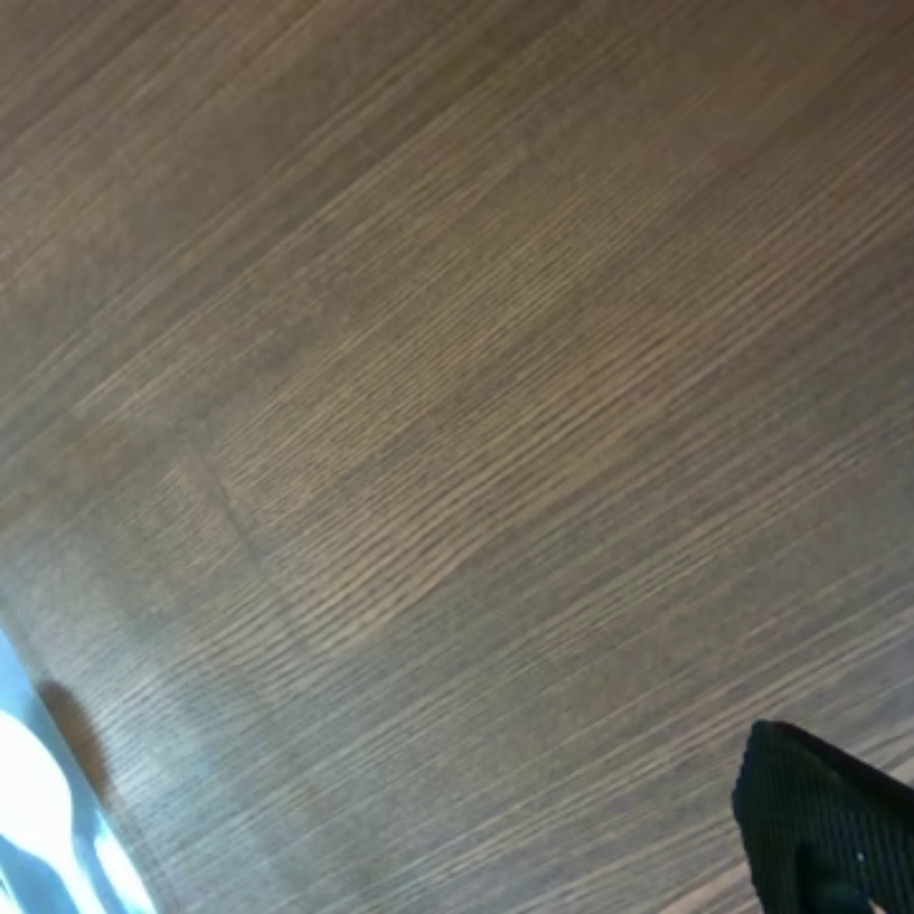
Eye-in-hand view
TCP line-up move for the white spoon seen at (8, 765): 13 centimetres left / 16 centimetres down
